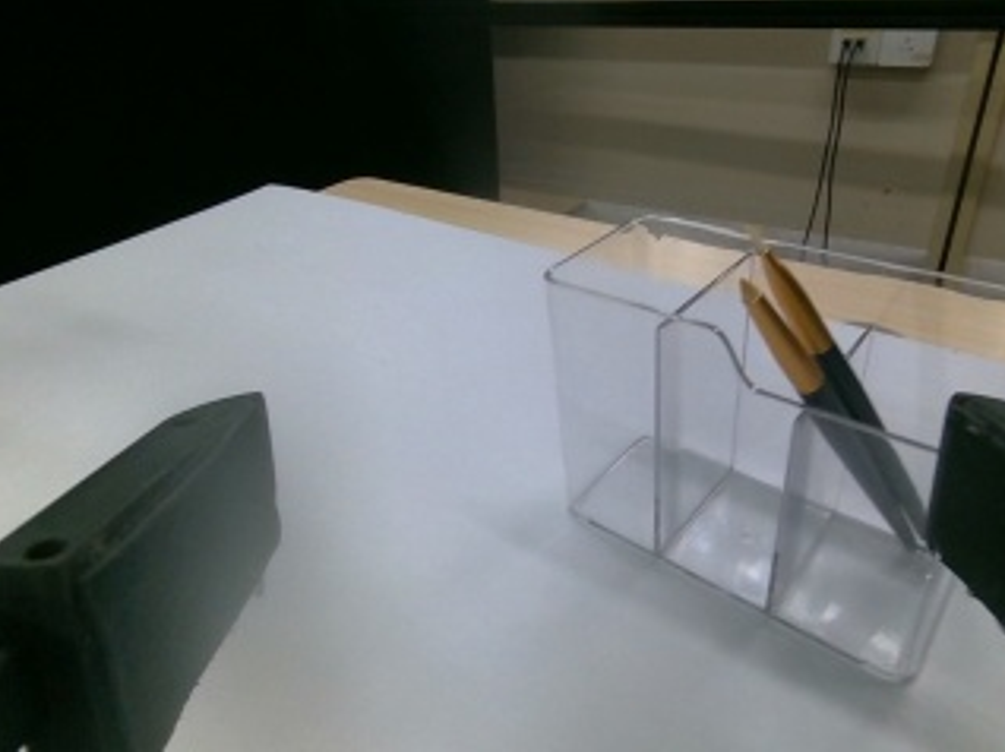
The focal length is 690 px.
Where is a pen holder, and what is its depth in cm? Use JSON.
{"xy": [715, 475], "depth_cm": 20.3}
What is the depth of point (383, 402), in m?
0.34
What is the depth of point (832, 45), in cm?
129.5
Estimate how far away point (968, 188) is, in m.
1.28
